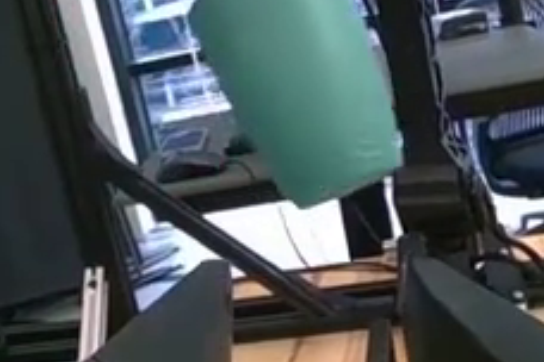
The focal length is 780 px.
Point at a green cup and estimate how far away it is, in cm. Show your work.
Pixel: (277, 27)
Edge pixels: (235, 106), (370, 46)
Size in the image = √((370 - 235)² + (106 - 46)²) = 148 px
Actual size ≈ 6.5 cm
Distance = focal length × actual size / size in the image = 780 × 6.5 / 148 = 34.3 cm
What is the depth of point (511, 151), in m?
2.786
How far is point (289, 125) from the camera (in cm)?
33.5
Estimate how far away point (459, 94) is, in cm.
117.4
